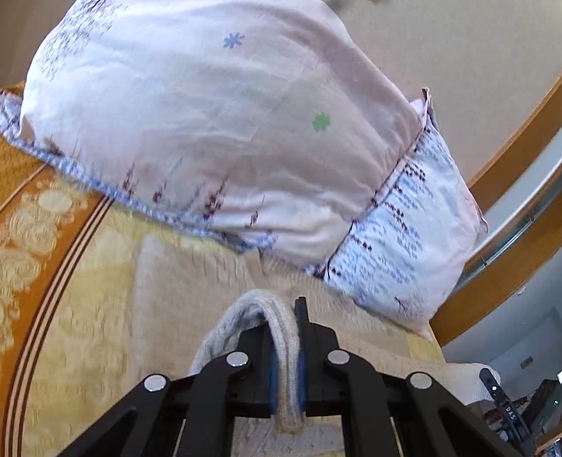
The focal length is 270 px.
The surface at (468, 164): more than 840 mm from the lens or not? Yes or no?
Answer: no
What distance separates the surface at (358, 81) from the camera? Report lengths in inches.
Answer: 11.3 in
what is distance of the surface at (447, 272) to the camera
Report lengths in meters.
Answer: 0.511 m
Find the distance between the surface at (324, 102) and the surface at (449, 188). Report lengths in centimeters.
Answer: 35.9 cm
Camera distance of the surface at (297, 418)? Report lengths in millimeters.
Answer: 72 mm
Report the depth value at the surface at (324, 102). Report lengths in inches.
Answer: 10.9 in
